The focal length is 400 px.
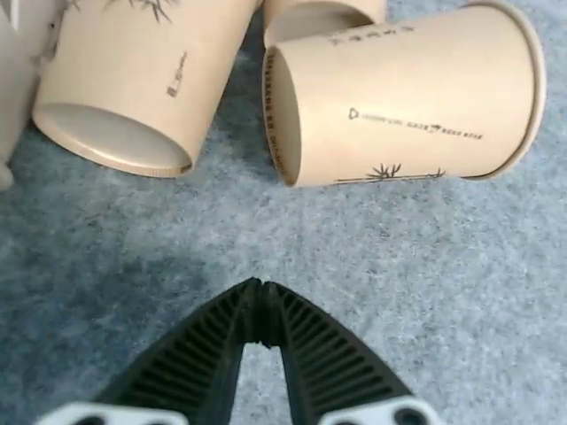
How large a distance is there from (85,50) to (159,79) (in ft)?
0.074

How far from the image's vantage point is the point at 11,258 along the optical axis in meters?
0.147

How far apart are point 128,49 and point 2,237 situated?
0.286ft

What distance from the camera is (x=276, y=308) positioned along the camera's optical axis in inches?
4.47

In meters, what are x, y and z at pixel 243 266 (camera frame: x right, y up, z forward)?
(-0.021, -0.022, 0.164)

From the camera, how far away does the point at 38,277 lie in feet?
0.482

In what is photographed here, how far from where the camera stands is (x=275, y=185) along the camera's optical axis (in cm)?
17.9

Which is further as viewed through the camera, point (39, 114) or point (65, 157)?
point (65, 157)

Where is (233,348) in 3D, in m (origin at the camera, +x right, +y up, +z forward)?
(-0.015, -0.034, 0.101)

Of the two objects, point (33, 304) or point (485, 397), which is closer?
point (33, 304)

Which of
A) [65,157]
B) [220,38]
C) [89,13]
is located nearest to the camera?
[89,13]

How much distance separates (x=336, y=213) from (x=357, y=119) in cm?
5.8

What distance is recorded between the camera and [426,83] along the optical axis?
135mm

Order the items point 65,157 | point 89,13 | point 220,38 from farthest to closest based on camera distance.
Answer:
point 65,157 → point 220,38 → point 89,13

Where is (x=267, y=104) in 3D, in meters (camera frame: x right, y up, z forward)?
(-0.012, 0.048, 0.174)

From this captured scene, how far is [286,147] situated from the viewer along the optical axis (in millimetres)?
156

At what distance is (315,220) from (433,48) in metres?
0.082

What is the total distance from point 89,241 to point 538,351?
0.197m

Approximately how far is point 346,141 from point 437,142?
0.034 meters

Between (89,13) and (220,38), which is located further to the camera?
(220,38)

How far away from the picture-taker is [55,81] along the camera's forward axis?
0.408 feet

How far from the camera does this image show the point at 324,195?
0.183 m

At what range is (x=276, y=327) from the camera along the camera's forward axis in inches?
4.45
